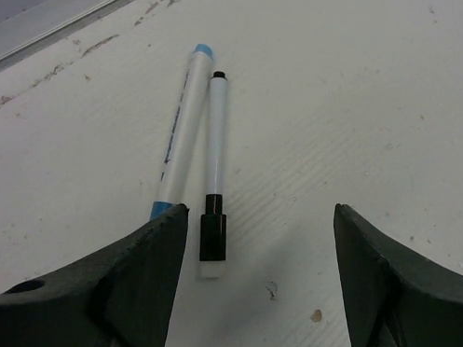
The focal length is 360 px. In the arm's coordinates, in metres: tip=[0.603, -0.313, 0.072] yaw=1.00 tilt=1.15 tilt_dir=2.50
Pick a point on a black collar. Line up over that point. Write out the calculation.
Black collar: at (213, 204)
Spot straight below the gripper: (254, 223)
Error right in the picture ≈ -0.022 m
Error up in the picture ≈ 0.008 m
Picture right, in the arm's axes = (cos(yaw), sin(yaw)) = (cos(1.00), sin(1.00)) = (0.540, 0.841)
Picture up, in the arm's axes = (-sin(yaw), cos(yaw)) = (-0.841, 0.540)
Move = error right * picture right + error up * picture up = -0.022 * (0.540, 0.841) + 0.008 * (-0.841, 0.540) = (-0.019, -0.014) m
Target = tip + move = (0.603, -0.313) + (-0.019, -0.014) = (0.584, -0.327) m
Length of the move = sqrt((-0.019)^2 + (-0.014)^2) = 0.024 m
Lined up already (within 0.02 m)? 0.024 >= 0.02, so no
